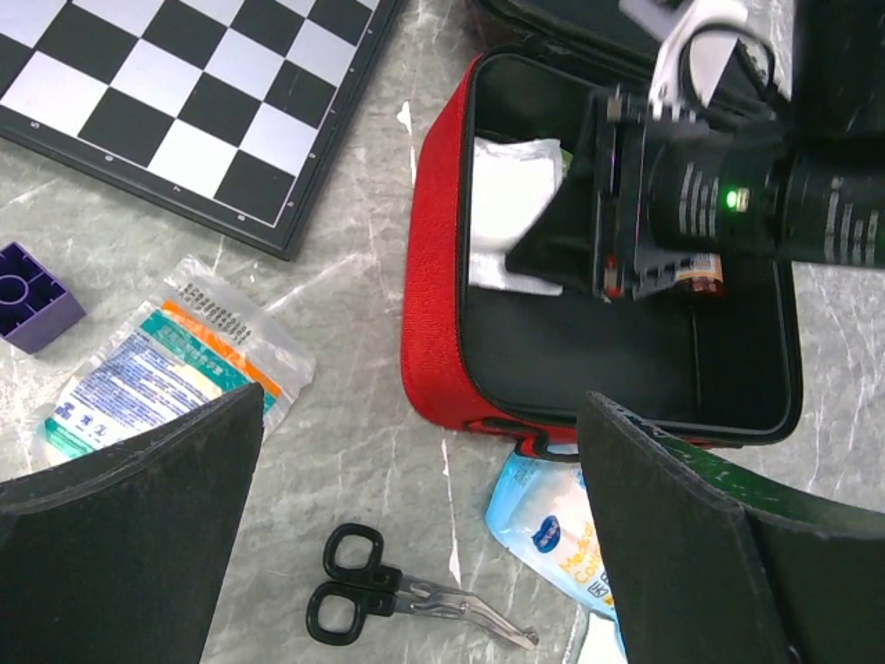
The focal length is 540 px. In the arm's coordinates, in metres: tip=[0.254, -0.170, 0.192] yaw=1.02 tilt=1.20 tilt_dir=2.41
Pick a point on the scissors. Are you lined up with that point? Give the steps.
Scissors: pixel (376, 588)
Spot straight below the gripper: (298, 445)
Error right in the image ≈ 0.048 m
Error up in the image ≈ -0.077 m
Image right, in the arm's axes = (cos(yaw), sin(yaw)) = (cos(1.02), sin(1.02)) = (0.523, 0.852)
Image up, in the arm's axes = (-sin(yaw), cos(yaw)) = (-0.852, 0.523)
Move = error right × image right + error up × image up = 0.048 × (0.523, 0.852) + (-0.077) × (-0.852, 0.523) = (0.091, 0.001) m
New position = tip + move = (0.254, -0.170) + (0.091, 0.001) = (0.345, -0.169) m
Distance to move = √(0.091² + 0.001²) = 0.091 m
Lined up (within 0.02 m)? 0.091 ≥ 0.02, so no
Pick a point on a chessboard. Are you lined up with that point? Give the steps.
Chessboard: pixel (210, 107)
Spot straight below the gripper: (298, 445)
Error right in the image ≈ -0.071 m
Error up in the image ≈ 0.184 m
Image right, in the arm's axes = (cos(yaw), sin(yaw)) = (cos(1.02), sin(1.02)) = (0.523, 0.852)
Image up, in the arm's axes = (-sin(yaw), cos(yaw)) = (-0.852, 0.523)
Move = error right × image right + error up × image up = -0.071 × (0.523, 0.852) + 0.184 × (-0.852, 0.523) = (-0.194, 0.036) m
New position = tip + move = (0.254, -0.170) + (-0.194, 0.036) = (0.060, -0.134) m
Distance to move = √((-0.194)² + 0.036²) = 0.197 m
Lined up (within 0.02 m)? 0.197 ≥ 0.02, so no
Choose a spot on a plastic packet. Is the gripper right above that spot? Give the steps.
Plastic packet: pixel (198, 339)
Spot straight below the gripper: (298, 445)
Error right in the image ≈ -0.060 m
Error up in the image ≈ 0.054 m
Image right, in the arm's axes = (cos(yaw), sin(yaw)) = (cos(1.02), sin(1.02)) = (0.523, 0.852)
Image up, in the arm's axes = (-sin(yaw), cos(yaw)) = (-0.852, 0.523)
Move = error right × image right + error up × image up = -0.060 × (0.523, 0.852) + 0.054 × (-0.852, 0.523) = (-0.077, -0.023) m
New position = tip + move = (0.254, -0.170) + (-0.077, -0.023) = (0.177, -0.193) m
Distance to move = √((-0.077)² + (-0.023)²) = 0.080 m
Lined up (within 0.02 m)? 0.080 ≥ 0.02, so no
